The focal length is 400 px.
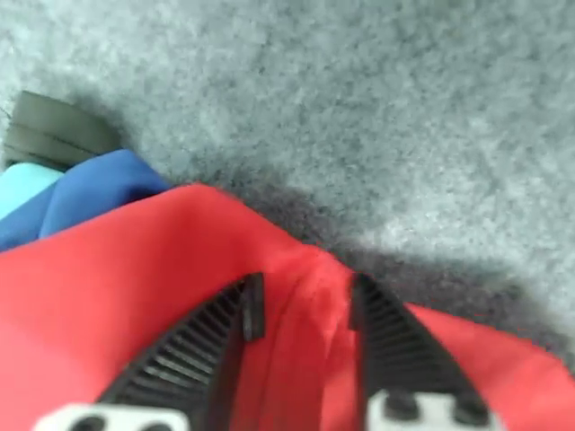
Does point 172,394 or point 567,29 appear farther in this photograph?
point 567,29

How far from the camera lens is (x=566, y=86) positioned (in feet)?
0.384

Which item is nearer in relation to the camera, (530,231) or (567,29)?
(567,29)

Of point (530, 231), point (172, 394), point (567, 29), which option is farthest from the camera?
point (530, 231)

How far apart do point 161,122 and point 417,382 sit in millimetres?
106

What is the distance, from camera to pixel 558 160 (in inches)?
4.90

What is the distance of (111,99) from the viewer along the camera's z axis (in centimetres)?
13.2

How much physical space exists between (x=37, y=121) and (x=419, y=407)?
0.125m

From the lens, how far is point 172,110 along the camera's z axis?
0.131m

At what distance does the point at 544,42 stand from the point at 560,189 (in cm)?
4.5

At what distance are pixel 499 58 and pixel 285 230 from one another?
0.083 m

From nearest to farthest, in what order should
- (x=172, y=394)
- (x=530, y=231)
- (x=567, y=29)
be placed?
(x=172, y=394), (x=567, y=29), (x=530, y=231)

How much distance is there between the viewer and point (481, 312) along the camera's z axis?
146 millimetres

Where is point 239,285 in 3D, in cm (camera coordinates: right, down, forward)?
(-1.4, 2.1, 12.4)

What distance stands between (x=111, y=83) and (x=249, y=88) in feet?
0.146

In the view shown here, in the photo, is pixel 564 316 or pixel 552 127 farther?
pixel 564 316

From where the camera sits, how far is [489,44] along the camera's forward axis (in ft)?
0.378

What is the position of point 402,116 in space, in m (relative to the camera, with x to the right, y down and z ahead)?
(0.036, -0.031, 0.124)

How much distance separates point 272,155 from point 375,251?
0.049m

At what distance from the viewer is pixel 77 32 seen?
12.6 centimetres

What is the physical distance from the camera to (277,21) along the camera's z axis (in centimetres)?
11.8

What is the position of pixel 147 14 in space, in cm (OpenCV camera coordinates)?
(-4.1, -6.0, 12.2)

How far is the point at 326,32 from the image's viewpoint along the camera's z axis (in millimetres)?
118
